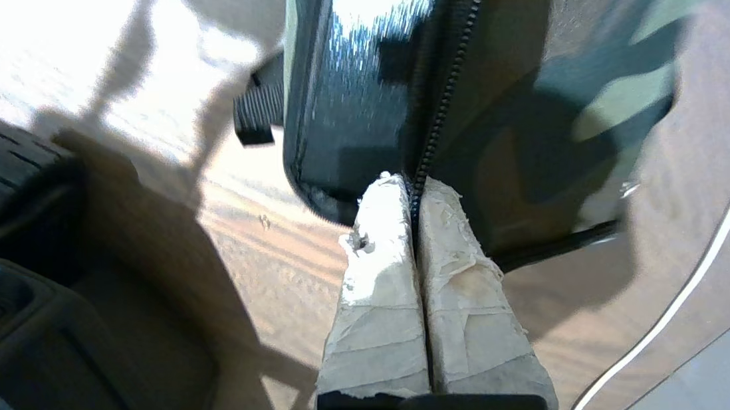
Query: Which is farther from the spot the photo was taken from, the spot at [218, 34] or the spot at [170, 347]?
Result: The spot at [170, 347].
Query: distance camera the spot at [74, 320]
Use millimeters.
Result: About 276 mm.
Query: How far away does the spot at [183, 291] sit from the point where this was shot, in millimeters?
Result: About 501 mm.
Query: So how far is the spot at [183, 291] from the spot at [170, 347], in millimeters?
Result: About 75 mm.
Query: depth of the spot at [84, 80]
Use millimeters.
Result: About 403 mm.
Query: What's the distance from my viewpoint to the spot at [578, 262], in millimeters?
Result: About 460 mm.
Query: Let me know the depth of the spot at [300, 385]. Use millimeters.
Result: About 562 mm.
